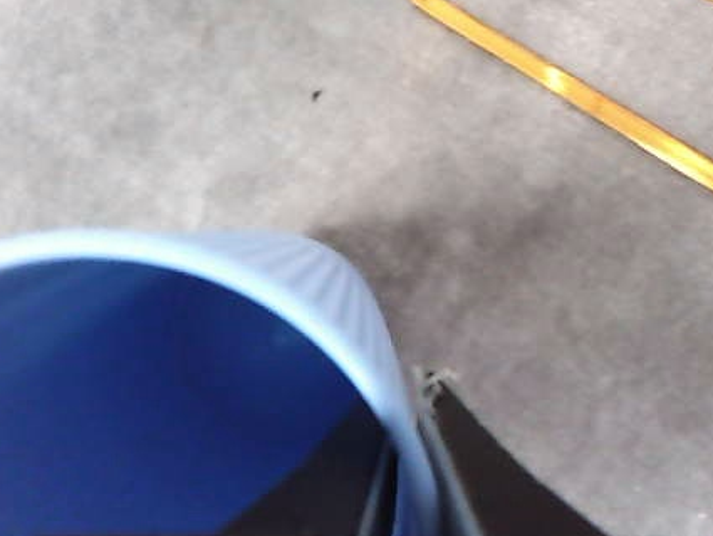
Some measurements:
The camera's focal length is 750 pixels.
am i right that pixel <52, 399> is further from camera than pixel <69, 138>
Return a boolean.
False

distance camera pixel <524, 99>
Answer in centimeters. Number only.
19.8

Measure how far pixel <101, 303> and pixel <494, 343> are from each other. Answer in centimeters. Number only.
9.5

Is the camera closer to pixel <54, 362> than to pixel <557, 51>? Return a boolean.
True

